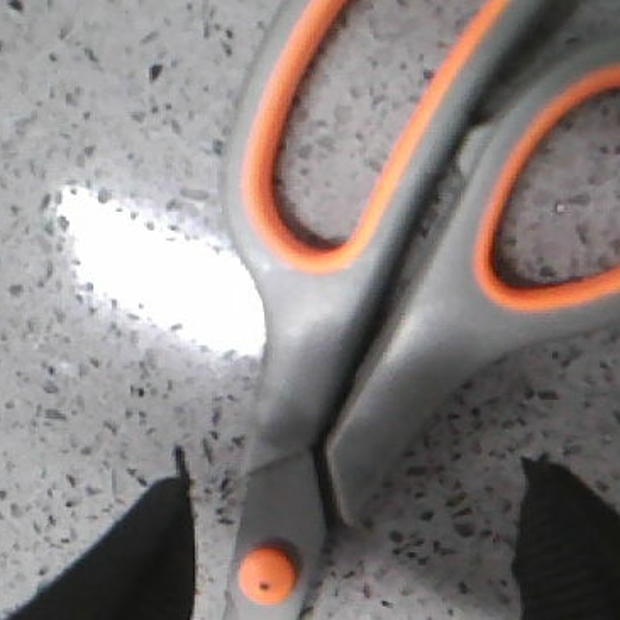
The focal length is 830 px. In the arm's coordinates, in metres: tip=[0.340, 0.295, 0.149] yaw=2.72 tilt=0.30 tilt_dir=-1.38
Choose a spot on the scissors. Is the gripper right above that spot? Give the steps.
Scissors: pixel (307, 410)
Spot straight below the gripper: (385, 488)
Error right in the picture ≈ -0.012 m
Error up in the picture ≈ 0.013 m
Picture right, in the arm's axes = (cos(yaw), sin(yaw)) = (cos(2.72), sin(2.72)) = (-0.912, 0.409)
Picture up, in the arm's axes = (-sin(yaw), cos(yaw)) = (-0.409, -0.912)
Move = error right · picture right + error up · picture up = -0.012 · (-0.912, 0.409) + 0.013 · (-0.409, -0.912) = (0.006, -0.017) m
Goal = tip + move = (0.340, 0.295) + (0.006, -0.017) = (0.346, 0.278) m
Length of the move = √(0.006² + (-0.017)²) = 0.018 m
Lined up (within 0.02 m)? 0.018 < 0.02, so yes
